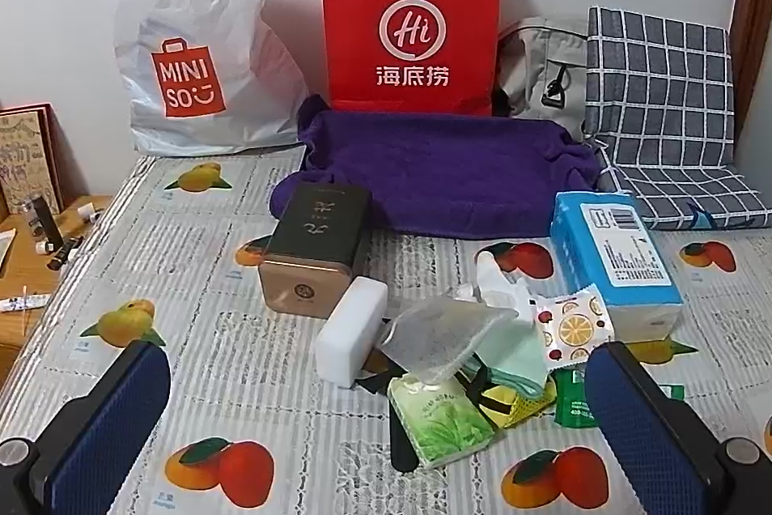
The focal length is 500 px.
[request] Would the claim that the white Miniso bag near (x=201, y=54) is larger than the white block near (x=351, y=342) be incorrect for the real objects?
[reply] no
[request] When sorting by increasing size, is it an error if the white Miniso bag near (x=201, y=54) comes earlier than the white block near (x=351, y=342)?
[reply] yes
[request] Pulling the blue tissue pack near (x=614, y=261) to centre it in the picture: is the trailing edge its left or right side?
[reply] right
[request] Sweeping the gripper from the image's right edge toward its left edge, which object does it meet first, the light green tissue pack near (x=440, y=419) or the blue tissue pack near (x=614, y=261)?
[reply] the blue tissue pack
